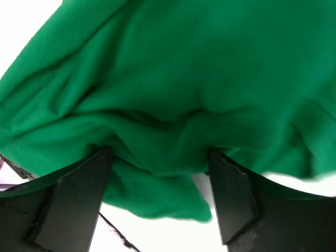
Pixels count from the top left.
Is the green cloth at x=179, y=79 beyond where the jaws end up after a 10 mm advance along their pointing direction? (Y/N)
Y
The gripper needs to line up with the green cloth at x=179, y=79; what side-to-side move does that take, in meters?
right by 0.013
